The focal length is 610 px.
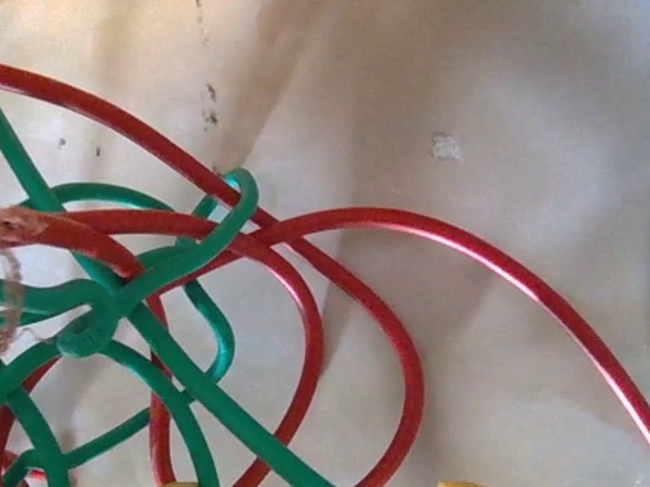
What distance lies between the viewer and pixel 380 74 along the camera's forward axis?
0.333 ft

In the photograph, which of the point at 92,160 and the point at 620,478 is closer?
the point at 620,478

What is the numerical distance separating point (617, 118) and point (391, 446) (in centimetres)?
6.4

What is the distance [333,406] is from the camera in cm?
10.6

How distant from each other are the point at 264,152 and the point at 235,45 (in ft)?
0.063

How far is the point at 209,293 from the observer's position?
11.1cm

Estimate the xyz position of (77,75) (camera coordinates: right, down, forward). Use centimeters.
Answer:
(-4.7, -3.2, 11.5)

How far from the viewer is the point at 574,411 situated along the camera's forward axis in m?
0.096

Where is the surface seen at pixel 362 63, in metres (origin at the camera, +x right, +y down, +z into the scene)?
(0.006, -0.030, 0.102)

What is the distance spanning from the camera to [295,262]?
0.106 metres

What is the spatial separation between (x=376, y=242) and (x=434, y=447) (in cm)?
3.7

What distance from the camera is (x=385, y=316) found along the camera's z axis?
101 mm

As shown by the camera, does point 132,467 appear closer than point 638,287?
No

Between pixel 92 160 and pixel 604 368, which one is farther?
pixel 92 160

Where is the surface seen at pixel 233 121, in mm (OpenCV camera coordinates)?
(-16, -21, 108)

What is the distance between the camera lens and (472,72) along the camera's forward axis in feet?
0.321

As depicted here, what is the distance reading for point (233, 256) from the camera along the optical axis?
9.7 centimetres

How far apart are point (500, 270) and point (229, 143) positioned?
51mm

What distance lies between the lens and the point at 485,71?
9.7 cm

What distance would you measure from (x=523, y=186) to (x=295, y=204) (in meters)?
0.038
